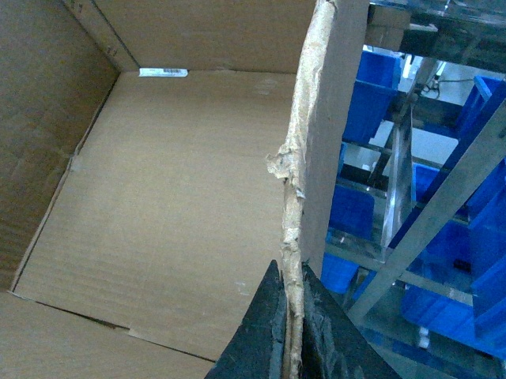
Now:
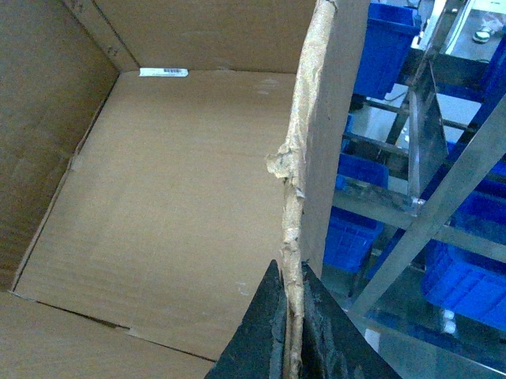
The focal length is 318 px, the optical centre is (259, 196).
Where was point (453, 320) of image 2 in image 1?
[427, 336]
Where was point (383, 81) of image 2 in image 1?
[367, 128]
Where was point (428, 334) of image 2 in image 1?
[404, 349]
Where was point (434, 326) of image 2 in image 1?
[410, 341]
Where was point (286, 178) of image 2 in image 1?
moved
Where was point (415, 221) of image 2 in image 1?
[383, 267]
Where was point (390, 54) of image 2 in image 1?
[374, 105]
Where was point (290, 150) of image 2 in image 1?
moved
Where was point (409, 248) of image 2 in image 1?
[381, 284]
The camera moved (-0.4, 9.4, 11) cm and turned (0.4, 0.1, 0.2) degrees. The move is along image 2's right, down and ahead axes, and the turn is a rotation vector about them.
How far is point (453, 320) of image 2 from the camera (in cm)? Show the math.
Match in image 1: (427, 336)
Lens distortion: small
Corrected for the turn = (427, 336) rotated by (-0.4, -0.1, -0.2) degrees = (427, 338)
Disparity in x = 427 - 453 = -26 px
Pixels from centre = 427 - 259 = 168 px
Depth = (focal length * move right - pixels from centre * move ahead) / disparity = (318 * (-0.4) - 168 * 11) / (-26) = (-127.2 - 1848) / (-26) = -1975.2 / (-26) = 76.0 cm
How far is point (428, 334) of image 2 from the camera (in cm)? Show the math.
Match in image 1: (404, 349)
Lens distortion: small
Corrected for the turn = (404, 349) rotated by (-0.4, -0.1, -0.2) degrees = (404, 351)
Disparity in x = 404 - 428 = -24 px
Pixels from centre = 404 - 259 = 145 px
Depth = (focal length * move right - pixels from centre * move ahead) / disparity = (318 * (-0.4) - 145 * 11) / (-24) = (-127.2 - 1595) / (-24) = -1722.2 / (-24) = 71.8 cm
